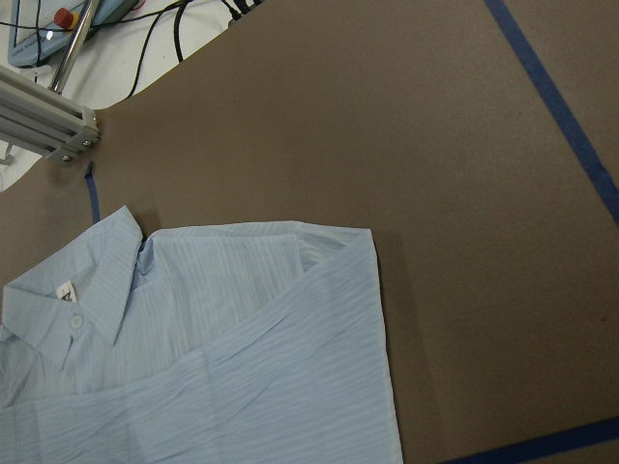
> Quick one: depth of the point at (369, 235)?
12.3 in
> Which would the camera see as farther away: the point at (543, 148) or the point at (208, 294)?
The point at (208, 294)
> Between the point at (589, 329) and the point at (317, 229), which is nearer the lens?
The point at (589, 329)
